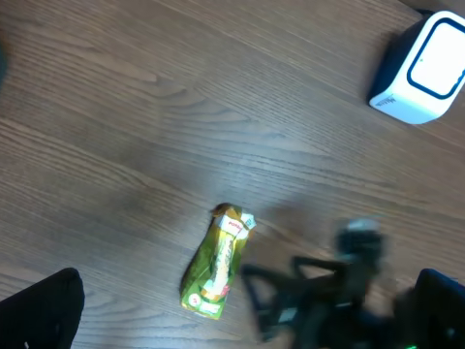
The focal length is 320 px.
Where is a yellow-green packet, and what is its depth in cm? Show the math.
Position in the image: (214, 266)
Opposite edges: (196, 251), (238, 268)
Apparent span = √((238 - 196)² + (268 - 251)²) = 45 px
Actual span ≈ 5.7 cm
Distance from the camera = focal length × actual span / apparent span = 320 × 5.7 / 45 = 40.5 cm
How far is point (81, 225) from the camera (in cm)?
39.1
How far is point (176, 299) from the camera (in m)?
0.416
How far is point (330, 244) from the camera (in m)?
0.454
